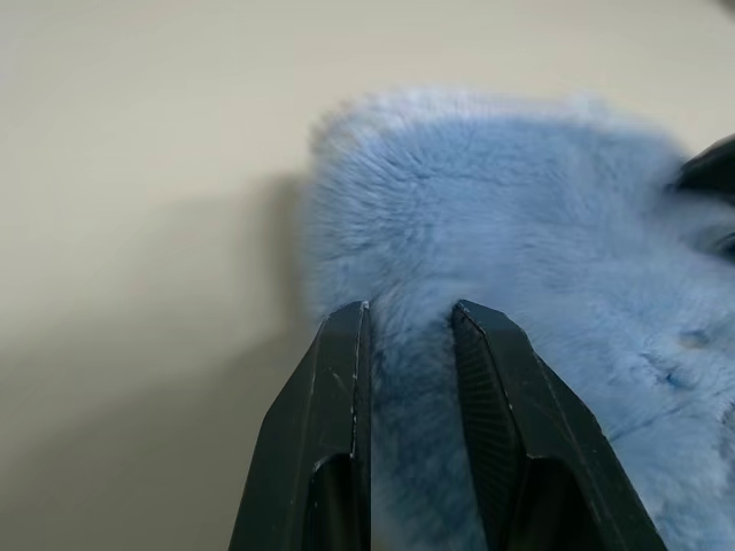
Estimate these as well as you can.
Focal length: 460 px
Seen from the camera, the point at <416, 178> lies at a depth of 0.110 metres.
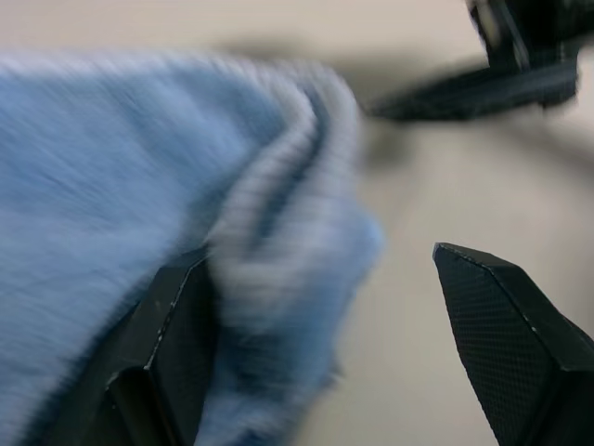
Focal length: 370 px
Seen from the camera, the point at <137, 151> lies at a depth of 0.089 metres.
